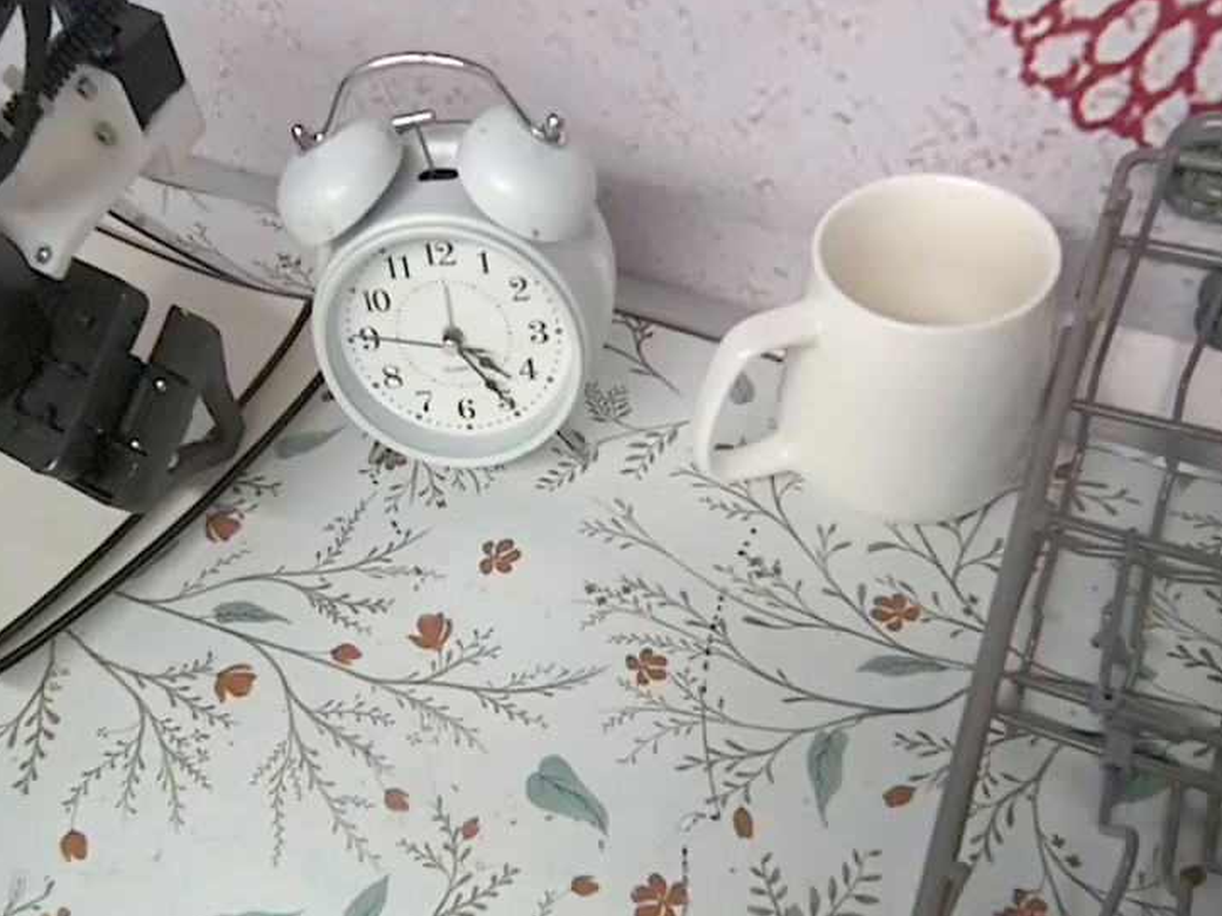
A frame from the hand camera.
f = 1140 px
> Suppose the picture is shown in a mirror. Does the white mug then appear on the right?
no
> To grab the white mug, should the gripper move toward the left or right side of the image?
right
